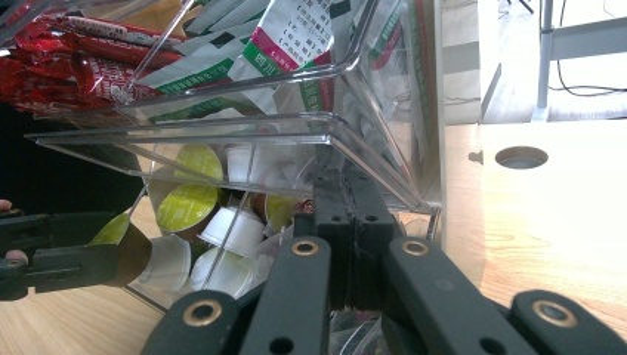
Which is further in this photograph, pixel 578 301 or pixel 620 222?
pixel 620 222

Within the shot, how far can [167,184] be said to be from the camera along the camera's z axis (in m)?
0.296

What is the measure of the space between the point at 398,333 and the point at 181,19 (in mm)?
196

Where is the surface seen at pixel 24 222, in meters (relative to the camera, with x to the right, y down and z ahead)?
(-0.197, 0.031, 0.217)

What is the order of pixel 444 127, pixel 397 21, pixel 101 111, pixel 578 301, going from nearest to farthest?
pixel 397 21 → pixel 444 127 → pixel 101 111 → pixel 578 301

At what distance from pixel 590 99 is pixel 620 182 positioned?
6.036 ft

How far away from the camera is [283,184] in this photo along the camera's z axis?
0.185 meters

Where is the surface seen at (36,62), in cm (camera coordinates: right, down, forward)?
(-15.5, -6.4, 17.9)

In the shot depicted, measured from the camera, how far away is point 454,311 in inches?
2.08

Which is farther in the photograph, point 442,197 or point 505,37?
point 505,37

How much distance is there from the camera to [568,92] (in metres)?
1.769

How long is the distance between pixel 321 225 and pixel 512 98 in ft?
7.142

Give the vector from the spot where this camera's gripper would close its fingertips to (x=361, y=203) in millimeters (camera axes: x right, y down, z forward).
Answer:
(5, 1, -21)

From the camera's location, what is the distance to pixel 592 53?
4.692ft

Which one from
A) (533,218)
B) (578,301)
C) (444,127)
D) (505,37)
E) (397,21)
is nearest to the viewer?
(397,21)

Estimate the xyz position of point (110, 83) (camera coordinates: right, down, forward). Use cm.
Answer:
(-10.0, -4.6, 15.7)

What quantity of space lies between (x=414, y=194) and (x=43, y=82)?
0.711 ft

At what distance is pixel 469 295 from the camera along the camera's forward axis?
5.7 cm

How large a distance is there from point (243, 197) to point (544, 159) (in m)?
0.320

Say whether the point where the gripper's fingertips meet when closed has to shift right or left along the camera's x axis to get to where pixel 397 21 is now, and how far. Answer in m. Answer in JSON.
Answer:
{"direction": "right", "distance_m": 0.019}

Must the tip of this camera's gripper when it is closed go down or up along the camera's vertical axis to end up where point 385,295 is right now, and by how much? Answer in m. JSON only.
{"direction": "down", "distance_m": 0.021}

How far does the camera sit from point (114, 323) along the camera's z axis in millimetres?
321

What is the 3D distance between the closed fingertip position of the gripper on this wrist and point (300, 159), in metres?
0.048

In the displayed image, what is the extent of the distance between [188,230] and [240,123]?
5.94 inches

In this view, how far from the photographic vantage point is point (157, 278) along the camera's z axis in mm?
232

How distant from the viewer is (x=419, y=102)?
12.7cm

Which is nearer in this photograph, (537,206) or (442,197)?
(442,197)
